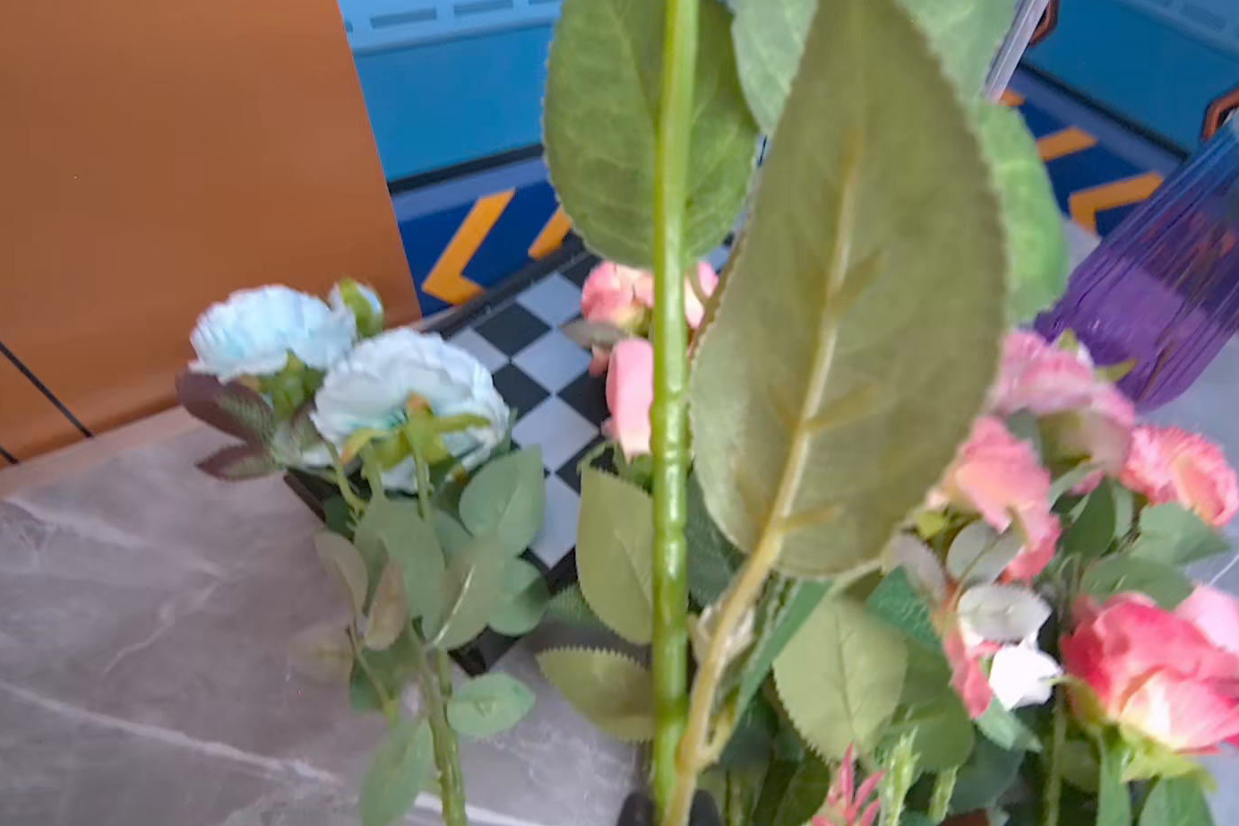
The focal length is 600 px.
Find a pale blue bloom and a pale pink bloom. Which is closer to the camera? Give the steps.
Pale blue bloom: pixel (269, 322), depth ~ 24.8 cm
Pale pink bloom: pixel (1177, 468), depth ~ 34.1 cm
Depths: 24.8 < 34.1
Closer to the camera: pale blue bloom
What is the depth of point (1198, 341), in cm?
38.5
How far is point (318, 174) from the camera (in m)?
0.336
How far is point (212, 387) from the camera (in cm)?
24.2
